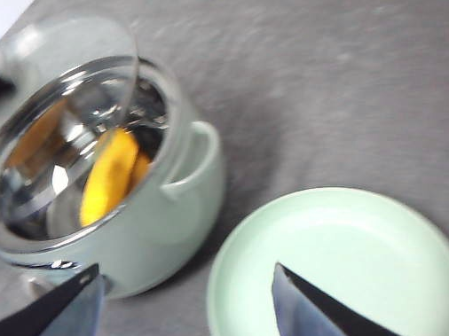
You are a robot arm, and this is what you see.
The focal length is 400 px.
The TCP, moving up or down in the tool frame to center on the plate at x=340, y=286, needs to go 125 mm down.
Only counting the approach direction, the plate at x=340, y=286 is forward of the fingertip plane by 177 mm.
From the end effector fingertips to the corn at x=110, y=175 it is 303 mm.
